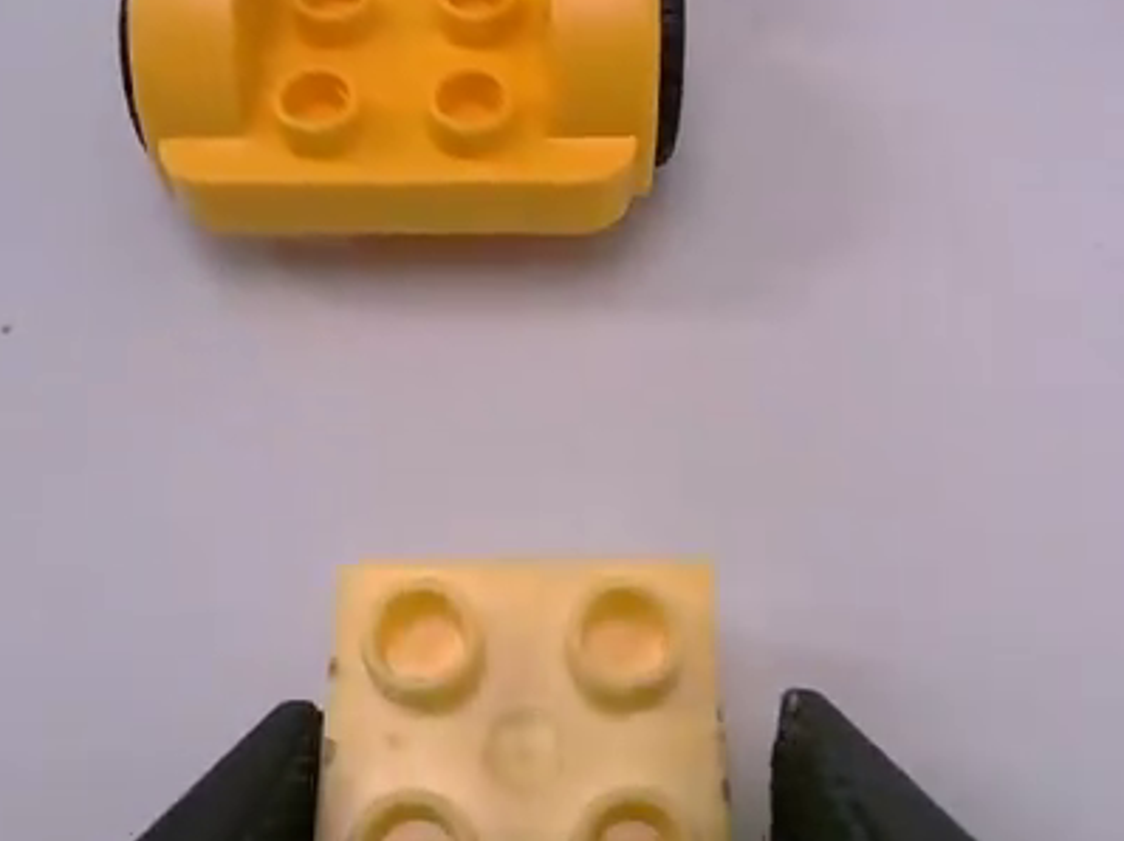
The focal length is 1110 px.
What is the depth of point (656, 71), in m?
0.115
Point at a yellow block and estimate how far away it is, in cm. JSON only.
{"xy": [365, 57], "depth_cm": 12.1}
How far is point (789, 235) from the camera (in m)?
0.136
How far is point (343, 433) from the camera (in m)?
0.123
